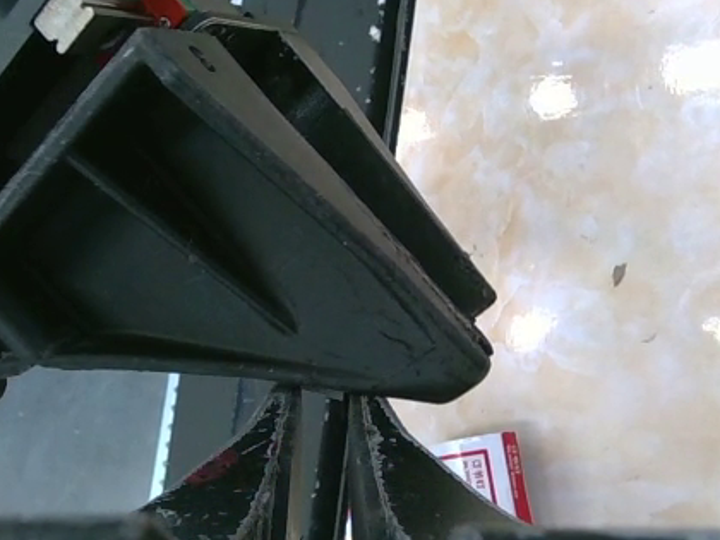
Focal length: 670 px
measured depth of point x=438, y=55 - 33 centimetres
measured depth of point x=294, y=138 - 11 centimetres
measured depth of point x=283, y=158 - 10 centimetres
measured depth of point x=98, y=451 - 43 centimetres
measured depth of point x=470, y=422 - 28 centimetres
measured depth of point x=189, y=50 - 10 centimetres
